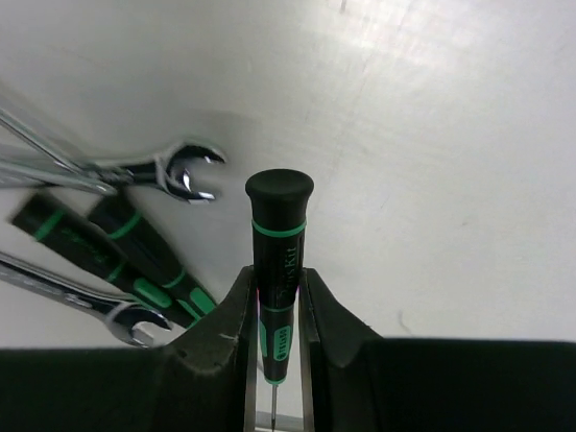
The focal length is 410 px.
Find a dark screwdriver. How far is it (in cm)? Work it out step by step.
Position in the image: (60, 229)
Endpoints: (24, 205), (183, 309)
Apparent span = sqrt((183 - 24)**2 + (309 - 205)**2) = 190 px
Actual span ~ 8.5 cm
Depth = focal length * actual span / apparent span = 410 * 8.5 / 190 = 18.3 cm
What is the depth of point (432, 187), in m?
0.189
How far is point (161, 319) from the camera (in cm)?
21.5
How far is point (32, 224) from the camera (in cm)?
17.1
